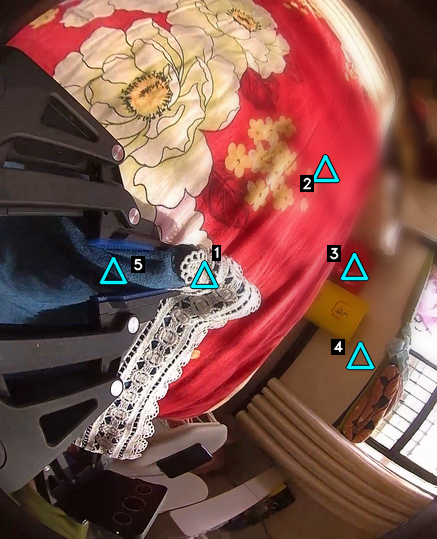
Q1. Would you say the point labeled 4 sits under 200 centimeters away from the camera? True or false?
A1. True

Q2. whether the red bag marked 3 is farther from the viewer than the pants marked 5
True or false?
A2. True

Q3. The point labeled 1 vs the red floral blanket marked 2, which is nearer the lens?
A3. The point labeled 1

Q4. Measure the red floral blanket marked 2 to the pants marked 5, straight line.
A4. 24.6 centimeters

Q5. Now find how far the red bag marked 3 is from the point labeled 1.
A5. 136.7 centimeters

